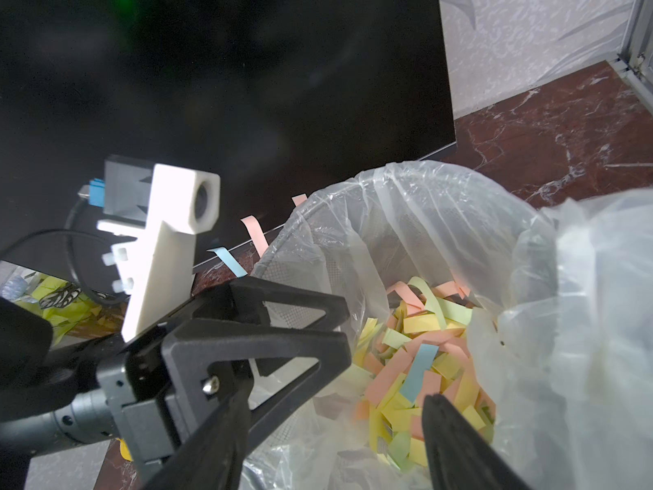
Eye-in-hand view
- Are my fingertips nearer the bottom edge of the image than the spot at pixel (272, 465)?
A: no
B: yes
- A: no
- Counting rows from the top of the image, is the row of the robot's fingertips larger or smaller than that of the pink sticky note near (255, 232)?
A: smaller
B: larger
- B: larger
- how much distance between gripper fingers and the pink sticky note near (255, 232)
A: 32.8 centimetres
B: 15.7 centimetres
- A: 32.8 centimetres
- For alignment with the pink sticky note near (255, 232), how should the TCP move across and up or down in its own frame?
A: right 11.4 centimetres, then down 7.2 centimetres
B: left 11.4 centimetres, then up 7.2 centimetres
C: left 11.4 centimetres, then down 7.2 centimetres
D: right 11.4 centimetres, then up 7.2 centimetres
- C: left 11.4 centimetres, then down 7.2 centimetres
